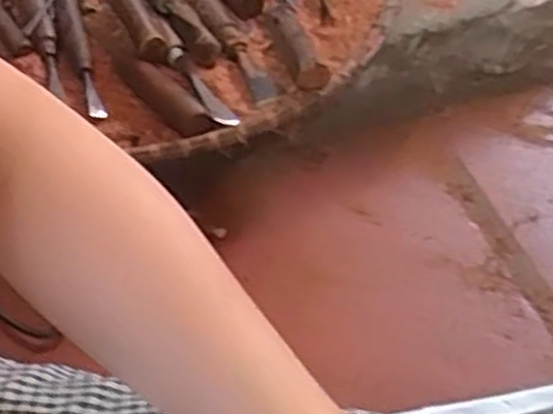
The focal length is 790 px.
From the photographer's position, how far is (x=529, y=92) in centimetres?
82.4

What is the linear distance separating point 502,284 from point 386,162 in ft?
0.47

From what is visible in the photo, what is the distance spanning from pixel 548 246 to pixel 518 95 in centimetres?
17.4

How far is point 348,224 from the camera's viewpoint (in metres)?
0.71

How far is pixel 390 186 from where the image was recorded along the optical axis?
738 mm

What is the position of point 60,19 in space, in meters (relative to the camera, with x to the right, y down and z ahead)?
(-0.193, -0.168, 0.679)

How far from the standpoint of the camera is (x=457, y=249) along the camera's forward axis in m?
0.71

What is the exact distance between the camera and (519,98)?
2.691ft

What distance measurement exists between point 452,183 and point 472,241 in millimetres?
62

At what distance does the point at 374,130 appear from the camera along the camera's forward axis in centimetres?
76.8

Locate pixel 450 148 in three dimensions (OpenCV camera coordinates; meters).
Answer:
(0.150, -0.054, 0.766)

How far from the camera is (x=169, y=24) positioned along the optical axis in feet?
2.18

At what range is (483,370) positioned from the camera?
640 mm

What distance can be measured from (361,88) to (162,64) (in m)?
0.19

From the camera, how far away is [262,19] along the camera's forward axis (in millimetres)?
698

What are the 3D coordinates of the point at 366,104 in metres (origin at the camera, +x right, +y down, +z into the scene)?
(0.077, -0.095, 0.760)

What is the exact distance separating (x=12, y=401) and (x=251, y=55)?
38.7 cm
